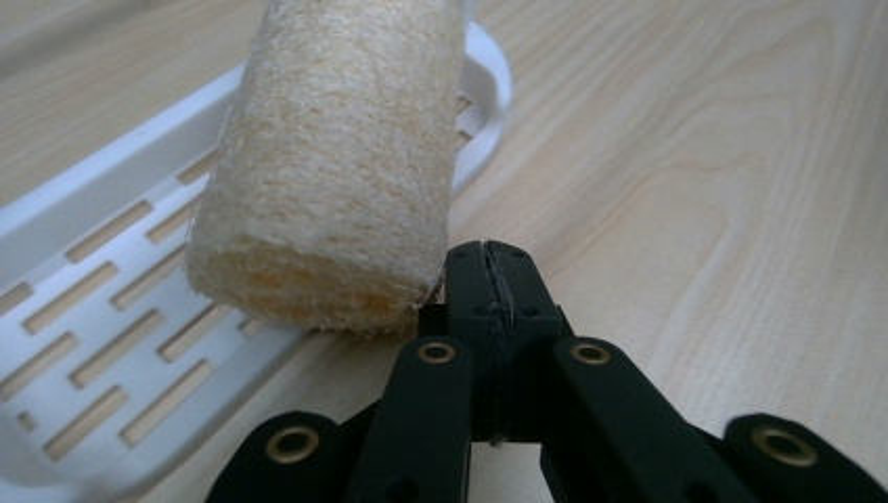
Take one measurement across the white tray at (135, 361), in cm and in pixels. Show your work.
Real span ≈ 7.5 cm
Opposite edges: (93, 156), (163, 471)
Apparent span = sqrt((163 - 93)^2 + (471 - 156)^2) = 323 px
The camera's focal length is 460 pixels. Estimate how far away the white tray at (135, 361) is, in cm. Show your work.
Distance from the camera = focal length * real span / apparent span = 460 * 7.5 / 323 = 10.7 cm
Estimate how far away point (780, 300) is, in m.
0.133
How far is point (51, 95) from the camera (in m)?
0.133
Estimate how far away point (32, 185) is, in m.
0.121
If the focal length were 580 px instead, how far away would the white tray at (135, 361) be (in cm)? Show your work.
Distance from the camera = focal length * real span / apparent span = 580 * 7.5 / 323 = 13.5 cm
